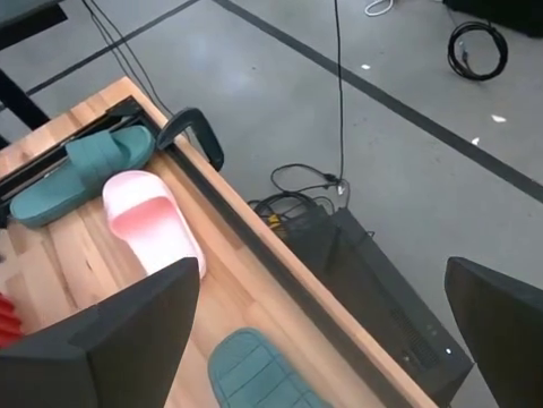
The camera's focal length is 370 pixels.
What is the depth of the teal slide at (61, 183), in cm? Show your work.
Actual span ≈ 26.0 cm
Edge pixels: (12, 215), (145, 129)
Span in the image = √((145 - 12)² + (215 - 129)²) = 158 px
Depth = focal length · actual span / span in the image = 370 · 26.0 / 158 = 60.9 cm
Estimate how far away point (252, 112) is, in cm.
190.6
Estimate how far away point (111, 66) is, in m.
2.390
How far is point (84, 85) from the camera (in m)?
2.322
